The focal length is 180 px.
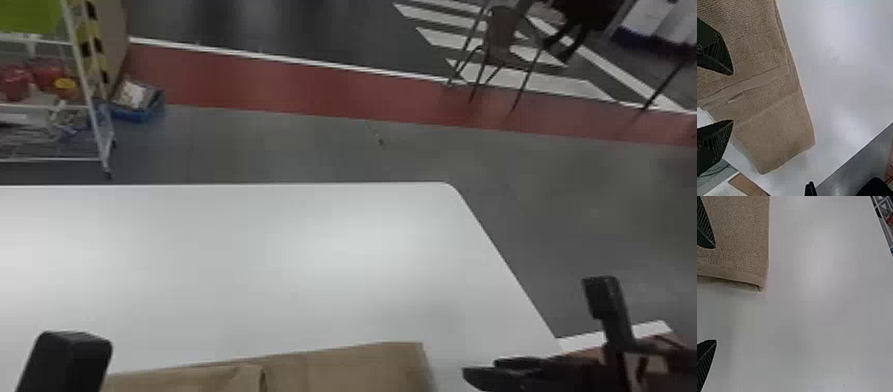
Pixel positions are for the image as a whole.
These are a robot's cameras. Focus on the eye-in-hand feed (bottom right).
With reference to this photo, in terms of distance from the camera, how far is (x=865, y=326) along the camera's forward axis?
1.197 feet

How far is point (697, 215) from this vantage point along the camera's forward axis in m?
0.15

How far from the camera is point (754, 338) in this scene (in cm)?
24.8

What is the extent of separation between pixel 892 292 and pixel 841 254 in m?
0.17

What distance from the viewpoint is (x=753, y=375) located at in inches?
9.02

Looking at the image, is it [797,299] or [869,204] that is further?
[869,204]

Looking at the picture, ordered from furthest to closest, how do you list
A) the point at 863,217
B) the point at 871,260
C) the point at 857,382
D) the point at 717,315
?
the point at 863,217
the point at 871,260
the point at 857,382
the point at 717,315

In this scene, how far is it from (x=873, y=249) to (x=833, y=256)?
0.561ft

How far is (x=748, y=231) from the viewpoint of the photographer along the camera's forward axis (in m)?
0.30

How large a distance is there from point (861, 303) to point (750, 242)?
0.26 meters

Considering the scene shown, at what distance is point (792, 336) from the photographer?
0.28 metres

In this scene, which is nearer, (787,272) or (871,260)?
(787,272)

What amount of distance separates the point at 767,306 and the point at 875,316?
0.25 m

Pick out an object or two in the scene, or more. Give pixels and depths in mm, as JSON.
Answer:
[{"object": "towel", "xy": [737, 241], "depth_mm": 284}]

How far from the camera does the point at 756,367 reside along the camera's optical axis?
235mm

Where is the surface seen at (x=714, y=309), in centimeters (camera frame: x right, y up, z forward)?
(-11.0, -2.2, 23.6)

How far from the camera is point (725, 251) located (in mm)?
266

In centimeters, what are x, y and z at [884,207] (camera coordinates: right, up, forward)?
(108.0, 104.4, 217.4)
